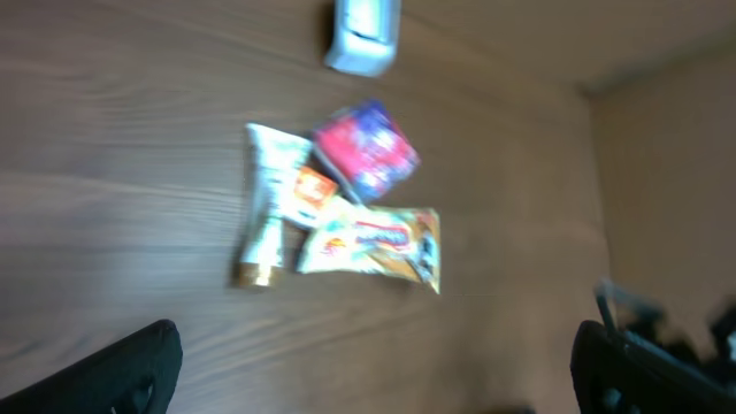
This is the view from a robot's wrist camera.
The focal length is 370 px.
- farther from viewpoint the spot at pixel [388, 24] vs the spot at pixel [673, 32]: The spot at pixel [673, 32]
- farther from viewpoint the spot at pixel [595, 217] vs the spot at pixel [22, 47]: The spot at pixel [595, 217]
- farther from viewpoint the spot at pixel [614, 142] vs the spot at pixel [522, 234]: The spot at pixel [614, 142]
